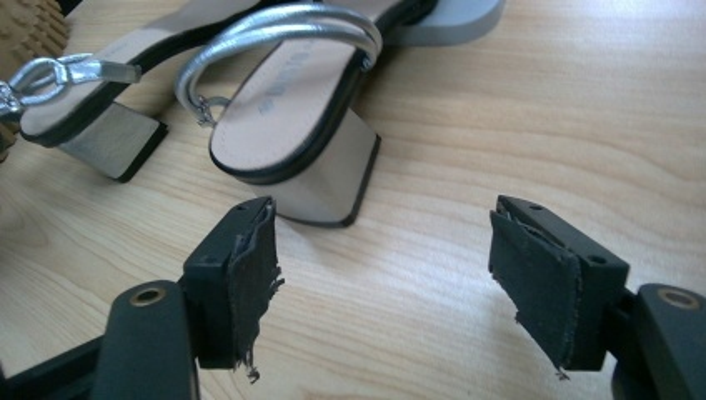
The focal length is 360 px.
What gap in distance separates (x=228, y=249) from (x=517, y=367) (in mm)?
103

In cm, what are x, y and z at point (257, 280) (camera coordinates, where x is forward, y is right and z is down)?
(8.1, -2.1, 1.8)

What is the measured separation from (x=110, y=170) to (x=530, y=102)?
255 mm

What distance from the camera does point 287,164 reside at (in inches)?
5.08

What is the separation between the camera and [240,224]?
83mm

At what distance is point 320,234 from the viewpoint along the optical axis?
0.169 m

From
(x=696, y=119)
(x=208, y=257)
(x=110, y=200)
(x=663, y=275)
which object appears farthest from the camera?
(x=110, y=200)

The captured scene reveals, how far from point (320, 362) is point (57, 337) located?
154 mm

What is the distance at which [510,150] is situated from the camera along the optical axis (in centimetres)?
15.8

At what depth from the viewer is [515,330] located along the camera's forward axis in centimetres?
12.4

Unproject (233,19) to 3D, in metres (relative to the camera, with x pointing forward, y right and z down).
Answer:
(0.248, -0.081, -0.124)

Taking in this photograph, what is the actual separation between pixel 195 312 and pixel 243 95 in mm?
110

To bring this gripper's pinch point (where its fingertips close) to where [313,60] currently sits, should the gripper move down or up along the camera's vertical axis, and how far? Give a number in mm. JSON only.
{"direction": "up", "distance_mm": 65}

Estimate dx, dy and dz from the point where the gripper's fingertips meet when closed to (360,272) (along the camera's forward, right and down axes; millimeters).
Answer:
(41, -5, 24)

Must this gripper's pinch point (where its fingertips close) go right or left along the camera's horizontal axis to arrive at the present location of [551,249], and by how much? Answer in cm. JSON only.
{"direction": "right", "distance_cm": 3.1}

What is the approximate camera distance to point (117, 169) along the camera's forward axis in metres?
0.238

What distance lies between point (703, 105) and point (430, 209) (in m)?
0.112

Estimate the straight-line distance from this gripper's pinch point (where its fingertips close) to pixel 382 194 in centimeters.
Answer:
5.8

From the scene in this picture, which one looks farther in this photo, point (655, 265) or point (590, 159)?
point (590, 159)

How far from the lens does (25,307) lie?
211 millimetres

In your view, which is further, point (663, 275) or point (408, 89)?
point (408, 89)

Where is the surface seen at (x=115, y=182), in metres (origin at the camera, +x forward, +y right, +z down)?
(0.242, -0.159, -0.011)

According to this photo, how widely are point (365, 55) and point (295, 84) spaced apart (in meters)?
0.031

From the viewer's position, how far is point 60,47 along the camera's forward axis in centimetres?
39.4

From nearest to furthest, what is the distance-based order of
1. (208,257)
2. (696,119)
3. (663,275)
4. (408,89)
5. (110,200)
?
(208,257) → (663,275) → (696,119) → (408,89) → (110,200)

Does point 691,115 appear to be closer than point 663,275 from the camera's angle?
No

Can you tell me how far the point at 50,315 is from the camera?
0.659 ft
